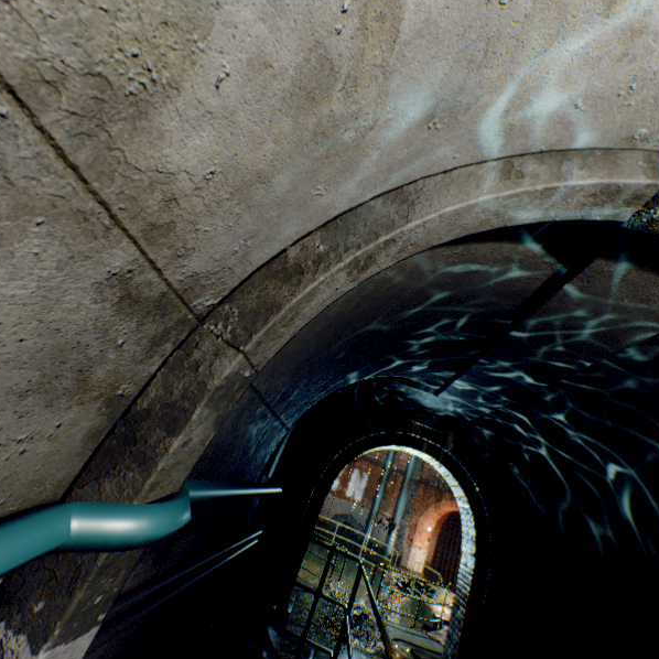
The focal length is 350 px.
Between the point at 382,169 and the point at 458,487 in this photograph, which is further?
the point at 458,487

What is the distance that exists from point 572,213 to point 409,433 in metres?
6.85

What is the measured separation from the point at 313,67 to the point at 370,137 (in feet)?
1.25

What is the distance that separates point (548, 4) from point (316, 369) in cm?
261

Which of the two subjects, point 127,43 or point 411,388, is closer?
point 127,43

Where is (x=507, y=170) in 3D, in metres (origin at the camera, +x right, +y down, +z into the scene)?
(0.83, -0.74, 1.61)

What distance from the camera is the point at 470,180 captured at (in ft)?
5.19

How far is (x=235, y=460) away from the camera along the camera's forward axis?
2.62 m

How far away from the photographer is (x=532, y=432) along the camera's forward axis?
530 cm

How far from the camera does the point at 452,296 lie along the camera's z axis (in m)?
2.98

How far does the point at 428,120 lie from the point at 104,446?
161 centimetres

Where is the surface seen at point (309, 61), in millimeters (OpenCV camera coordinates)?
(-53, -700, 903)

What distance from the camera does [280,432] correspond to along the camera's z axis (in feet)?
11.8

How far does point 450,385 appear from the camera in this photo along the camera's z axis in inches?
202

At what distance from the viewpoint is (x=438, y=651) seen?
926 cm

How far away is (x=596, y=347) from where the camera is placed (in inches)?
120

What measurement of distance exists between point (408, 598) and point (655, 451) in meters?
15.3

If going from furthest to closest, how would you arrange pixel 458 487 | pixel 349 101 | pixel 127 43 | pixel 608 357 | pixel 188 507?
pixel 458 487 → pixel 608 357 → pixel 188 507 → pixel 349 101 → pixel 127 43

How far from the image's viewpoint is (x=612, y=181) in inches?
61.9

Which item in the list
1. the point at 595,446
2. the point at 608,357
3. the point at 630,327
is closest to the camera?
the point at 630,327

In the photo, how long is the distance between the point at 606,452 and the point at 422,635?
30.4ft

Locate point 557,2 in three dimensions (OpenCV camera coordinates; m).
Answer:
(0.72, -1.04, 1.08)

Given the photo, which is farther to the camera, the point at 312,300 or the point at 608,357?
the point at 608,357
